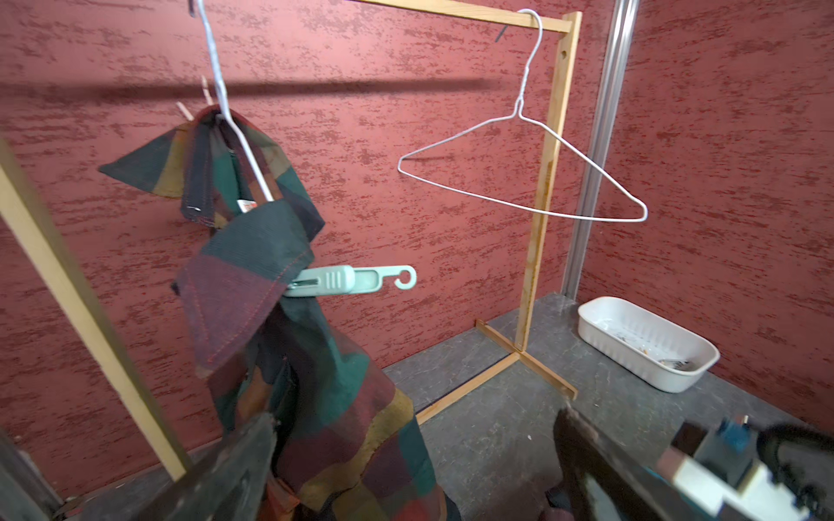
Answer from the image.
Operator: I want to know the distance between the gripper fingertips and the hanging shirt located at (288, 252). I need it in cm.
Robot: 11.0 cm.
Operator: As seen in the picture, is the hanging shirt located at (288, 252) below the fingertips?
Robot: No.
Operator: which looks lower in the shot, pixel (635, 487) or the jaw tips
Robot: Pixel (635, 487).
